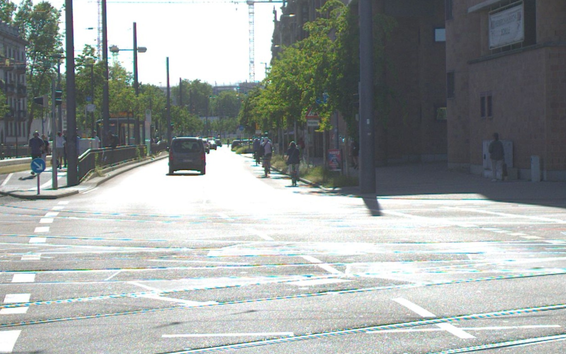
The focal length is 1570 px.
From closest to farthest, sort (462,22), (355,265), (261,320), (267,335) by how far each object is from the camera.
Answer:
(267,335)
(261,320)
(355,265)
(462,22)

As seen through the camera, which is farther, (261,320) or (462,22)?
(462,22)

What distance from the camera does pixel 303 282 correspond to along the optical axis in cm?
1686

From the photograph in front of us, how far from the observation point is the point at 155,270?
1897 centimetres

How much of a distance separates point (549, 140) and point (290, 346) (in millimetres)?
41341

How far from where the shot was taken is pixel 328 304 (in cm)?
1464

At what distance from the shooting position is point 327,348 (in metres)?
12.0

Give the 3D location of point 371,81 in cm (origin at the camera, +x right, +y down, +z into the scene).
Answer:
(312, -338, 5561)

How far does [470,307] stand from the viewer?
14.1 metres

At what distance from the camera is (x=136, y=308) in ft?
48.9

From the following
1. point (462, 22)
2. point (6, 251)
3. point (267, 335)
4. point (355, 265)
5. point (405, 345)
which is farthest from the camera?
point (462, 22)

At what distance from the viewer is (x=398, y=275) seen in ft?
57.8

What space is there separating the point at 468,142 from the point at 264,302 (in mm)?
51996

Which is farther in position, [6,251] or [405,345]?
[6,251]

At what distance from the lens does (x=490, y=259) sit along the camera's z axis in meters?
19.3

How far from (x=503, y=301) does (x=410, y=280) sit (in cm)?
244

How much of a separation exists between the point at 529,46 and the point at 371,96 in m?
9.19

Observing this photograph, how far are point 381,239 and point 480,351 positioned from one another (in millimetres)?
11924

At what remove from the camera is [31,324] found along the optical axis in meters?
13.9

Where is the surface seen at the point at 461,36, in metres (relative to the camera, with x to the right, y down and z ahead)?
(7.66, -5.96, 66.89)

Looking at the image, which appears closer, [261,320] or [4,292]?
[261,320]

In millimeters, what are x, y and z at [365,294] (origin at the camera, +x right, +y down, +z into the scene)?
(823, 1161, 15643)

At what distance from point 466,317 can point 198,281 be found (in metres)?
4.88
